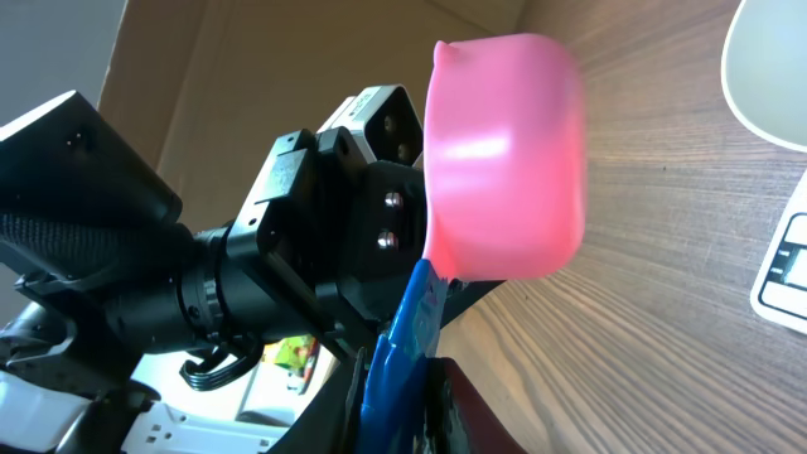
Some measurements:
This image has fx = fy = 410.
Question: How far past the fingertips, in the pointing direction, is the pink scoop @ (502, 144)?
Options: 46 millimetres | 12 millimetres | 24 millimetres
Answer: 24 millimetres

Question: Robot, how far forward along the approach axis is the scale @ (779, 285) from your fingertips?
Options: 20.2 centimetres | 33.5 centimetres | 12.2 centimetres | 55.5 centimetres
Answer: 12.2 centimetres

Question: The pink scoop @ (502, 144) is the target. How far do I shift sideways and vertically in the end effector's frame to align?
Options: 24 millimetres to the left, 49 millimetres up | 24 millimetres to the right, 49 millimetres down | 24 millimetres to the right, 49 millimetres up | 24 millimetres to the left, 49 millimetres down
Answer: 24 millimetres to the right, 49 millimetres up

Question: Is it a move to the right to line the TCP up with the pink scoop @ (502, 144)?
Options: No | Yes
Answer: Yes

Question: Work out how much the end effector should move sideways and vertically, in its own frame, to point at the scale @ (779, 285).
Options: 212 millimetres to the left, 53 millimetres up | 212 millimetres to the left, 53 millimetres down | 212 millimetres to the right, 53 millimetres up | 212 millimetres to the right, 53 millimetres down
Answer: 212 millimetres to the right, 53 millimetres down

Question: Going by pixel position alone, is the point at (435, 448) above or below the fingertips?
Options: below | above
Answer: below

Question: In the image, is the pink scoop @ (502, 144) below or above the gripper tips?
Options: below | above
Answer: above

